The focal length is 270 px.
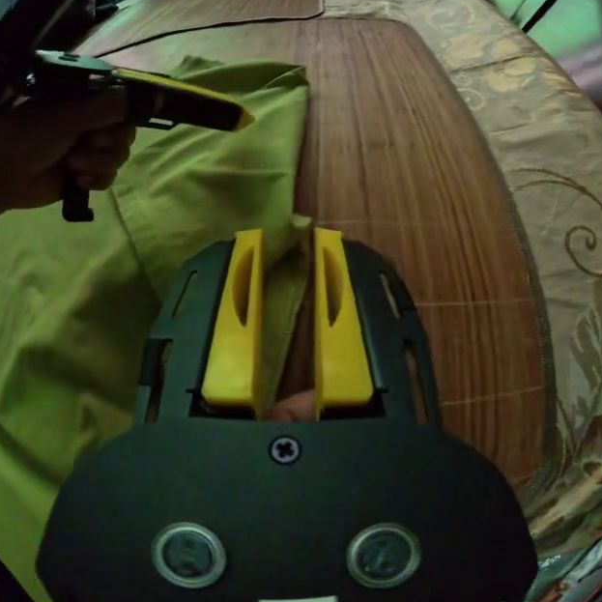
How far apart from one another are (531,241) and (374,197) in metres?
0.152

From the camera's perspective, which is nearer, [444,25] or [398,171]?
[398,171]

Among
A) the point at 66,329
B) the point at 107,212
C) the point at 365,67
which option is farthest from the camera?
the point at 365,67

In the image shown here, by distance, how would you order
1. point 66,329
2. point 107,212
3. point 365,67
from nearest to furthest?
point 66,329 → point 107,212 → point 365,67

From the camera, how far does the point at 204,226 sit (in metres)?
0.197

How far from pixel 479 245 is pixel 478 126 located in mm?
169

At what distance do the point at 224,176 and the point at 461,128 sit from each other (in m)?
0.263

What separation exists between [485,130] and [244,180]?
277mm

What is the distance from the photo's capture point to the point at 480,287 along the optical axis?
18.0 cm

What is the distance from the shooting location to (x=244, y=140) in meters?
0.228

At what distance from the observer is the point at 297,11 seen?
345 mm

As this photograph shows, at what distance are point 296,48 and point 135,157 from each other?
0.302 metres

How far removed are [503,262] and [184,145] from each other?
327mm

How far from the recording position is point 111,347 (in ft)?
0.593

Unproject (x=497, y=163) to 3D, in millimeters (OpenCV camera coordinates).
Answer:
(207, -131, 211)

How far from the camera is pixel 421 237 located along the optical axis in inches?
7.75

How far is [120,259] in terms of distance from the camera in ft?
0.654

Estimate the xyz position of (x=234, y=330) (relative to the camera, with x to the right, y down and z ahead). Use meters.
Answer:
(-0.019, 0.009, 0.078)

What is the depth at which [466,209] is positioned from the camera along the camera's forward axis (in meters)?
0.200

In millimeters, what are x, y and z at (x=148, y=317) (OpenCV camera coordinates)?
(-115, 16, 187)

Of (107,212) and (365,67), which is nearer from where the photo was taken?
(107,212)

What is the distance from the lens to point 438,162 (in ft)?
0.710
